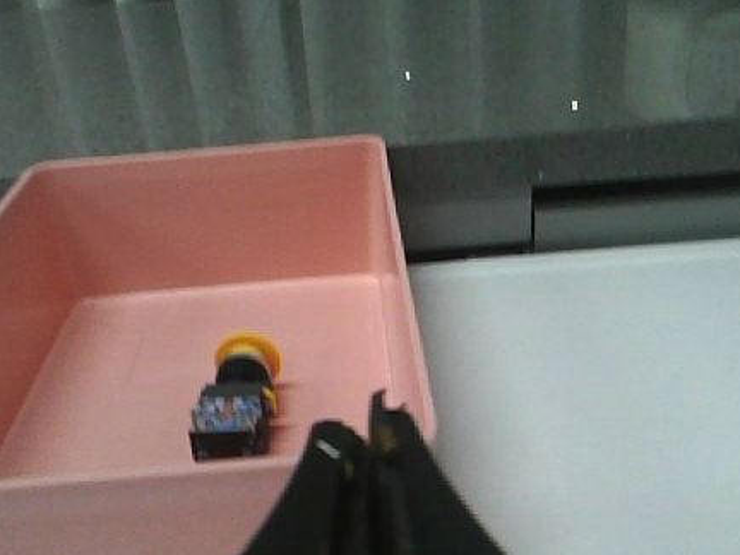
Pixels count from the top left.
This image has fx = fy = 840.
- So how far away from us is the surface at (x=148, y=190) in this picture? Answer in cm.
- ~57.6 cm
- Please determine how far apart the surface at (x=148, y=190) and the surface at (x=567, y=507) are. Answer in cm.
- ~34.2 cm
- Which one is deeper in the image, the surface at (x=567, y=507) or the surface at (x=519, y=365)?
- the surface at (x=519, y=365)
